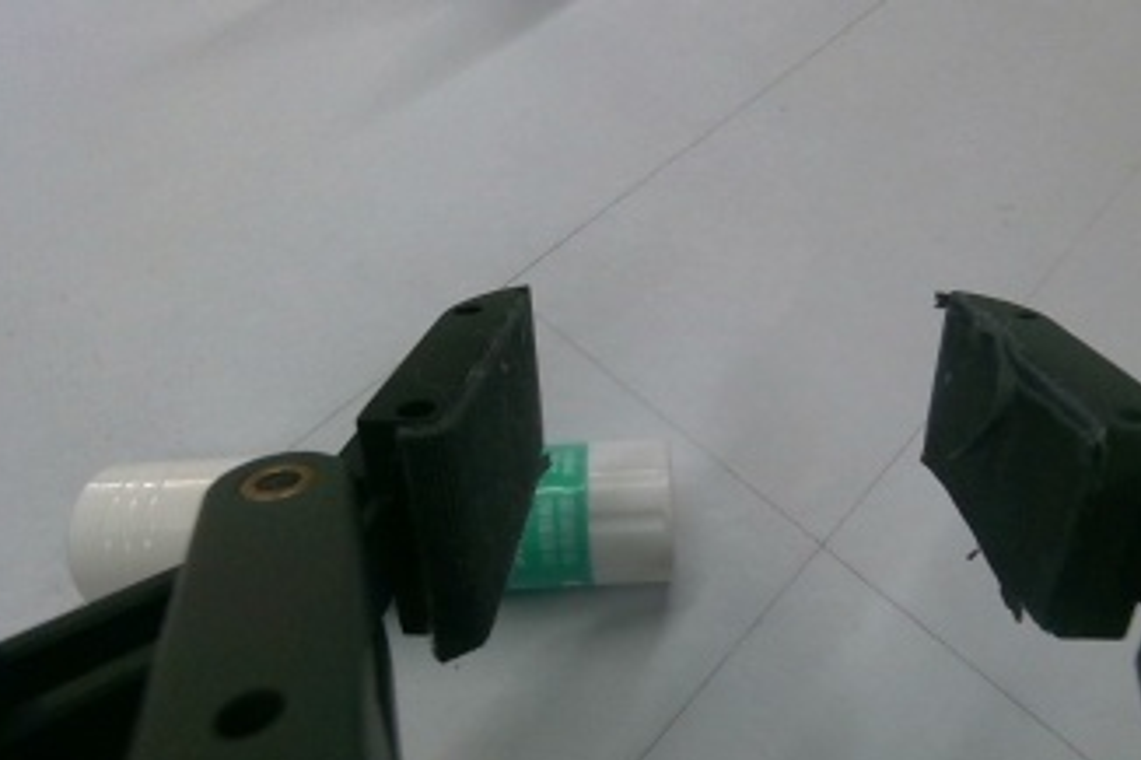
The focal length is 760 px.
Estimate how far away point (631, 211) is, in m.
0.189
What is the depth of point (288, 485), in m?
0.076
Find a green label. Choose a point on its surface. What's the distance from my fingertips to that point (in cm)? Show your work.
Where the fingertips would meet: pixel (719, 387), depth ≈ 10.8 cm
Green label: pixel (554, 565), depth ≈ 12.6 cm
Forward = object depth - fingertip depth = 12.6 - 10.8 = 1.8 cm
Right of the fingertips ≈ -2.6 cm
Down from the fingertips ≈ 2.9 cm
Total distance = sqrt(forward^2 + right^2 + down^2) = sqrt(1.8^2 + (-2.6)^2 + 2.9^2) = 4.3 cm
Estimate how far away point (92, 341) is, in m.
0.164
